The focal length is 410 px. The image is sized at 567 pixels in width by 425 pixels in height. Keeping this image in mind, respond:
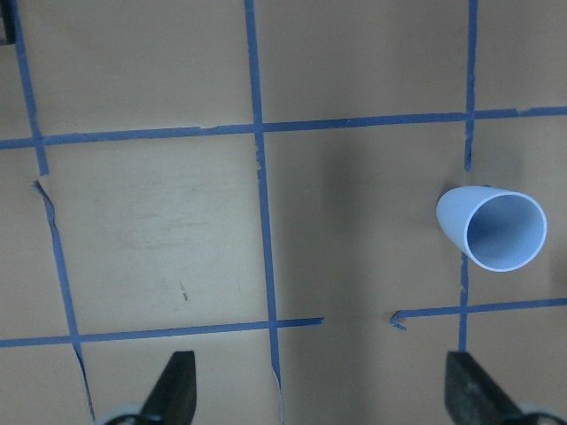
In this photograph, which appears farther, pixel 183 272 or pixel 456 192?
pixel 183 272

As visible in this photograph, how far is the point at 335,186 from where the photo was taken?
0.48 m

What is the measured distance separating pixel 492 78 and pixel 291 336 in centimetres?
38.9

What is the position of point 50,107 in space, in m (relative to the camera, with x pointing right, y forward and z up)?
(-0.266, 0.459, 0.117)

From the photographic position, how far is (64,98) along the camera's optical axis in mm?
457

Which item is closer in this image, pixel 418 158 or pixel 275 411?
pixel 418 158

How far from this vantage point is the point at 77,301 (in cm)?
50.5

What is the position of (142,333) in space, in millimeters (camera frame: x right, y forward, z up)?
(-183, 515, -153)

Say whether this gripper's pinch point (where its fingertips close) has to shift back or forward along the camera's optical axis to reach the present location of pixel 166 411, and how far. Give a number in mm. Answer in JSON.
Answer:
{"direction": "back", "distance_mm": 49}

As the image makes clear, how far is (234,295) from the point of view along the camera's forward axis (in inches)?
20.00

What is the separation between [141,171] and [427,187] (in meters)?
0.34

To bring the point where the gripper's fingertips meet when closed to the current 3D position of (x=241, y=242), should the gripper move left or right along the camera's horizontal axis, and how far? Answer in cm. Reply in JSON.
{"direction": "left", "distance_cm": 6.7}

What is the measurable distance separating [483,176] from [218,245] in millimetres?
327

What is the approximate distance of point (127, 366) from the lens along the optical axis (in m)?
0.52

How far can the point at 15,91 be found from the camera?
0.45 meters

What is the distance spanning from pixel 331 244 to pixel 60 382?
1.284 feet

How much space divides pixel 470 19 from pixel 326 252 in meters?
0.31

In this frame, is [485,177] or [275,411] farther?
[275,411]

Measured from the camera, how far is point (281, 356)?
526 millimetres

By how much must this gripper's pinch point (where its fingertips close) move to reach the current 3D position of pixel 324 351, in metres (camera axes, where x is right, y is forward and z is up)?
(0.036, 0.365, -0.122)

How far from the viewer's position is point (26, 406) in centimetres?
53.1

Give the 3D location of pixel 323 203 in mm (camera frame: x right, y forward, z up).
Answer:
(43, 488, 10)

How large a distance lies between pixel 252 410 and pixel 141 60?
0.45 metres

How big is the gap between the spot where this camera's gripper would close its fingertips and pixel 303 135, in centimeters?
34.4

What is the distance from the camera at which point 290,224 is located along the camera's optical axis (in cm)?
49.2

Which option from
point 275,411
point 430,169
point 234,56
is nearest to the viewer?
point 234,56

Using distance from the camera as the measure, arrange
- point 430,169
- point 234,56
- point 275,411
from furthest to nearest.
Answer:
point 275,411 → point 430,169 → point 234,56
